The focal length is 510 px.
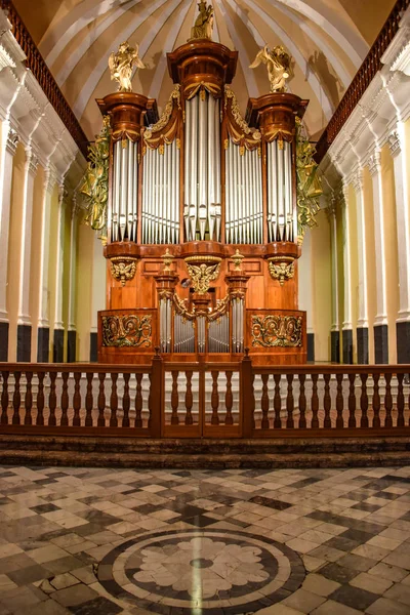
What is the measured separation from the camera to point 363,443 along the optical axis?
14.9 ft

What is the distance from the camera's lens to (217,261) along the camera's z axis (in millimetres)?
8125

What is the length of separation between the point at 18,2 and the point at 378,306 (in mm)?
7333

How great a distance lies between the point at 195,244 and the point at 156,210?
3.15 ft

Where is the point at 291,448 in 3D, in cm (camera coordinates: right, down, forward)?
(77, 125, 451)

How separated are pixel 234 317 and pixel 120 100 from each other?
4330mm

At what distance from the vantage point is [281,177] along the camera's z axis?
846cm

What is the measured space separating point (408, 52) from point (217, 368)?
458 cm

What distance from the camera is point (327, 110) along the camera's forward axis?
10805 mm

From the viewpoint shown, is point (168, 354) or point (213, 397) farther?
point (168, 354)

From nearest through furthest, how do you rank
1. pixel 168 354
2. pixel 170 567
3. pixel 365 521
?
pixel 170 567 < pixel 365 521 < pixel 168 354

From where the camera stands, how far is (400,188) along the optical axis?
710 centimetres

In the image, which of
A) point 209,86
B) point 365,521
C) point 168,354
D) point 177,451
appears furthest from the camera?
point 209,86

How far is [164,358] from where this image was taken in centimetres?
687

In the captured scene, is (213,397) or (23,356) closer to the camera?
(213,397)

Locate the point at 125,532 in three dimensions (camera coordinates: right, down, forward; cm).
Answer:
(-44, 124, 281)

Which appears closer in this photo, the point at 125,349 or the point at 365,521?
the point at 365,521

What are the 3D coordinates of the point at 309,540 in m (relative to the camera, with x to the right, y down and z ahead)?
(0.55, 1.24, 2.70)

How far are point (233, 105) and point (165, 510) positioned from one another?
7.49 m

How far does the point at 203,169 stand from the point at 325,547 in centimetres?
681

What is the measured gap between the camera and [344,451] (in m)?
4.52

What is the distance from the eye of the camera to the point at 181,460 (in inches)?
170

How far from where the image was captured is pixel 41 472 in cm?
416
